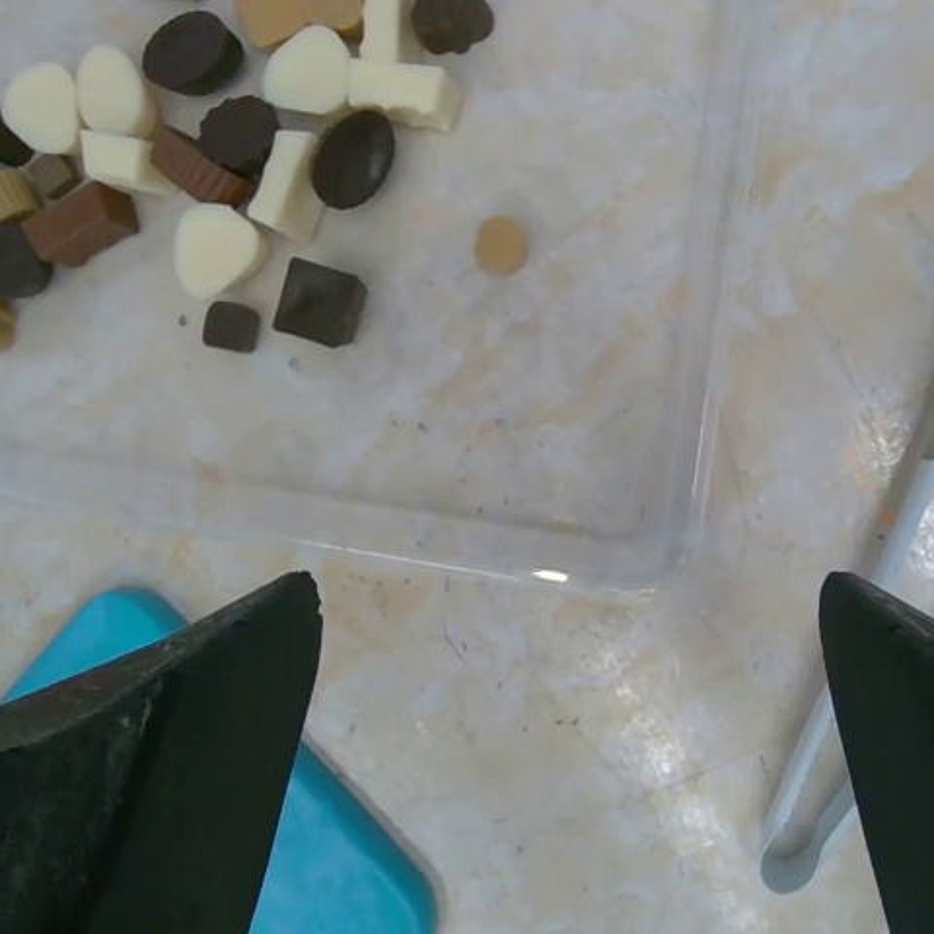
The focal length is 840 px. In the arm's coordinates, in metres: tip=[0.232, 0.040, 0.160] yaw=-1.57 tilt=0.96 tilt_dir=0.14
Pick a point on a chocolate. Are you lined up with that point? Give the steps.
Chocolate: pixel (325, 292)
Spot straight below the gripper: (658, 562)
Offset right in the image: about -0.115 m
Offset up in the image: about 0.094 m
Image right, in the arm's axes = (cos(yaw), sin(yaw)) = (cos(-1.57), sin(-1.57)) = (0.001, -1.000)
Image up, in the arm's axes = (-sin(yaw), cos(yaw)) = (1.000, 0.001)
Move = offset right * image right + offset up * image up = -0.115 * (0.001, -1.000) + 0.094 * (1.000, 0.001) = (0.094, 0.115) m
Goal = tip + move = (0.232, 0.040) + (0.094, 0.115) = (0.326, 0.155) m
Distance to move = sqrt(0.094^2 + 0.115^2) = 0.149 m
Lined up (within 0.02 m)? 0.149 >= 0.02, so no
